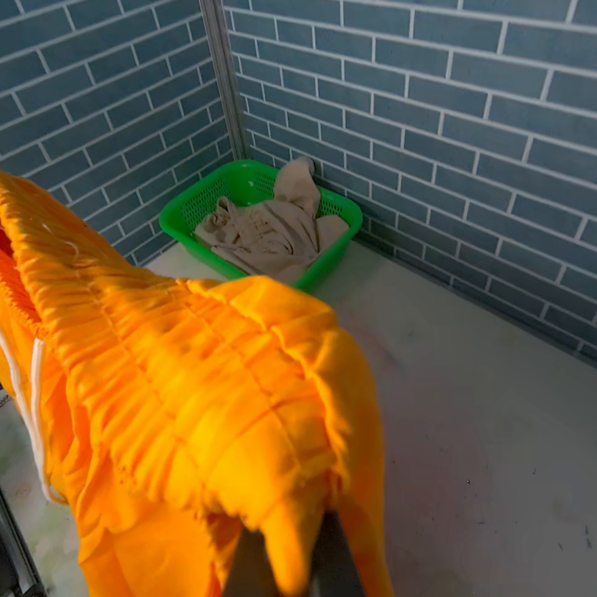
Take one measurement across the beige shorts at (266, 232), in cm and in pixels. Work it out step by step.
True span ≈ 22.8 cm
Edges: (233, 265), (316, 185)
Span in the image = √((316 - 233)² + (265 - 185)²) = 115 px
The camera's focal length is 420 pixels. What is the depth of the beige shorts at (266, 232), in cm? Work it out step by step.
Distance = focal length · true span / span in the image = 420 · 22.8 / 115 = 83.3 cm
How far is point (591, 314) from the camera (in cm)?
61.3
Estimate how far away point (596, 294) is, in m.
0.591
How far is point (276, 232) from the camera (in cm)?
81.2
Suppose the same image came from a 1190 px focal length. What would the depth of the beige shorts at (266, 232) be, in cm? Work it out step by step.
Distance = focal length · true span / span in the image = 1190 · 22.8 / 115 = 235.9 cm
